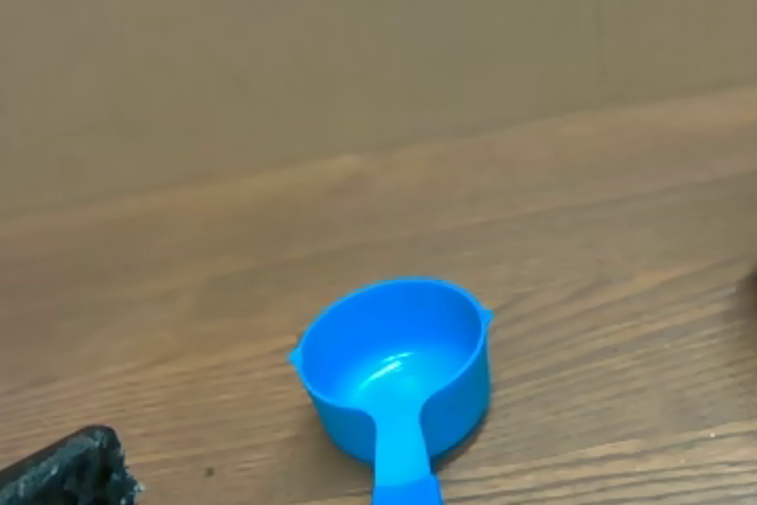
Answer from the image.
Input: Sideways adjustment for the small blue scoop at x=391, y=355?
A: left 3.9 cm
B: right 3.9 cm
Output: A: left 3.9 cm
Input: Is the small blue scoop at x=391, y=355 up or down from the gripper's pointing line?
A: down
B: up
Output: A: down
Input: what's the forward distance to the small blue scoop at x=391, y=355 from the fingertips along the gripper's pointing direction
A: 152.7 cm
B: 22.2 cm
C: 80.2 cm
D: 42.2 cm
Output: B: 22.2 cm
